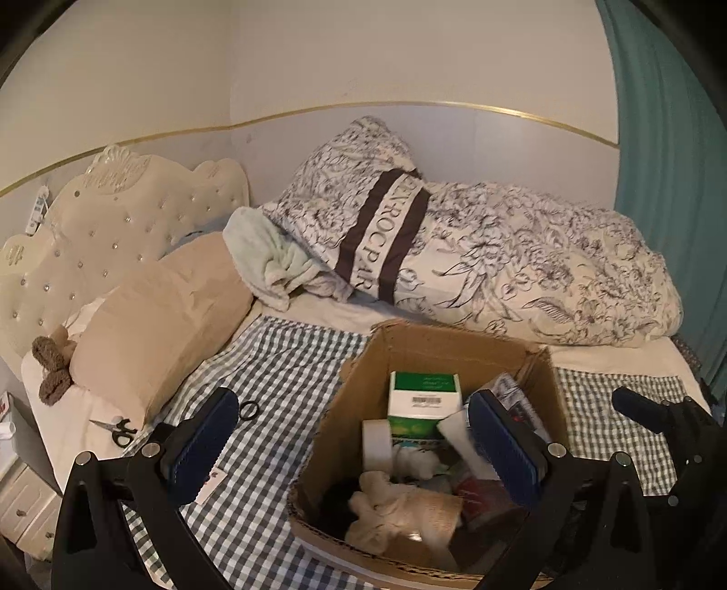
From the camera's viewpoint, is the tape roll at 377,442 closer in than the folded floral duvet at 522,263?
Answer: Yes.
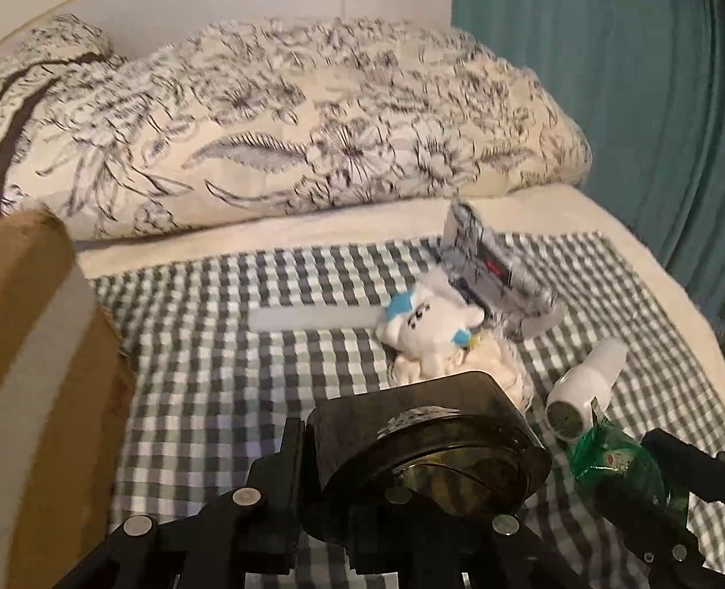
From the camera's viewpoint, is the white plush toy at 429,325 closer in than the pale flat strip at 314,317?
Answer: Yes.
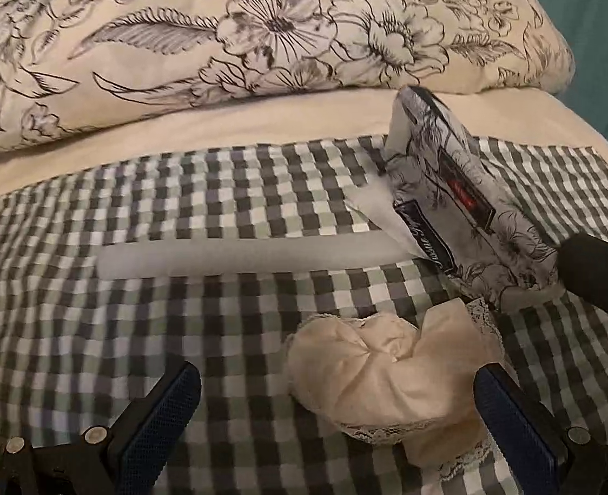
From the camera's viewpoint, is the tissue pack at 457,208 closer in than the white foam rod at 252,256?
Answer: Yes.
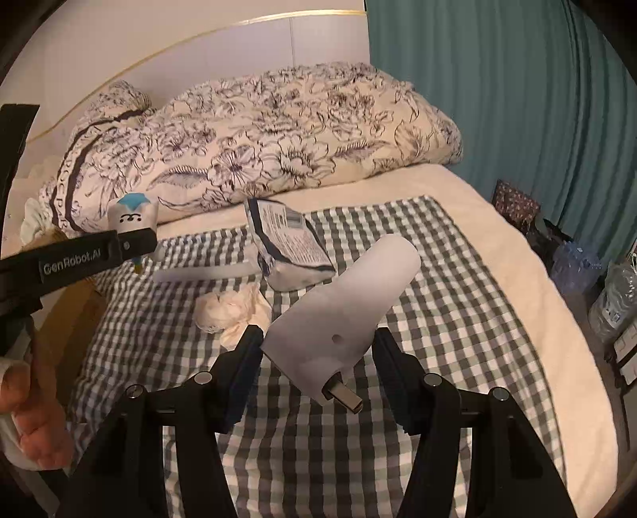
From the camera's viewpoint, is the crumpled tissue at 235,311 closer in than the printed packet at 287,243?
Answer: Yes.
